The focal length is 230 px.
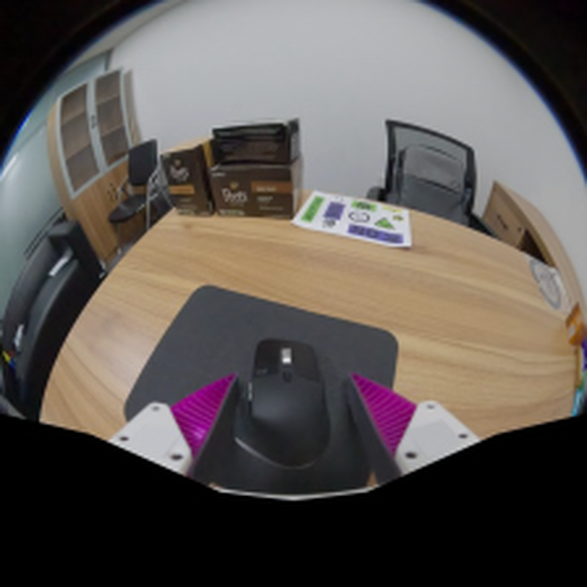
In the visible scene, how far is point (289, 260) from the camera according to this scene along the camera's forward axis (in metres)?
0.32

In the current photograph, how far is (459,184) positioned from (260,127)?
75.4cm

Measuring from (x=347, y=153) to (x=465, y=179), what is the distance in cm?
91.3

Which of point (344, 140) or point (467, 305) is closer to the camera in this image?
point (467, 305)

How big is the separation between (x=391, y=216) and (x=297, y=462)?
0.42m

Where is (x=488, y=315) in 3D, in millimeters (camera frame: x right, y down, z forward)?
(285, 34, 240)

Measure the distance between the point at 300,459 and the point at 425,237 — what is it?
15.26 inches

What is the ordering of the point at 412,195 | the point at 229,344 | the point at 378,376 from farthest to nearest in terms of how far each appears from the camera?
the point at 412,195, the point at 229,344, the point at 378,376

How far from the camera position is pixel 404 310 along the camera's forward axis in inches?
10.14

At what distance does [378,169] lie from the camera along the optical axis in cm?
131.0

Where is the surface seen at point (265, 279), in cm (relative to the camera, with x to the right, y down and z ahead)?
(-3.6, -1.8, 29.9)

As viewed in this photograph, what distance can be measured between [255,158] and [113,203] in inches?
75.24

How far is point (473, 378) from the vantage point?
0.19 meters

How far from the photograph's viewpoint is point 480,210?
1167 millimetres

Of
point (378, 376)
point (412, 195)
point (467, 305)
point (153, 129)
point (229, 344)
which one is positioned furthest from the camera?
point (153, 129)

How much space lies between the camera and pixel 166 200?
66.07 inches

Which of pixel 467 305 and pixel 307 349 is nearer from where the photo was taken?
pixel 307 349

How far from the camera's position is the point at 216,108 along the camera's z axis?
1.20 m

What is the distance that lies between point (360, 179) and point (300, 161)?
1.28 meters

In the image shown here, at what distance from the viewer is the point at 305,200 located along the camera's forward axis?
1.415ft

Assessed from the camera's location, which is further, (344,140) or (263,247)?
(344,140)

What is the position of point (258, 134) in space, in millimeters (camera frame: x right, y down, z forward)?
(-54, -236, 281)

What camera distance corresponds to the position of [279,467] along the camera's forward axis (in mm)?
153
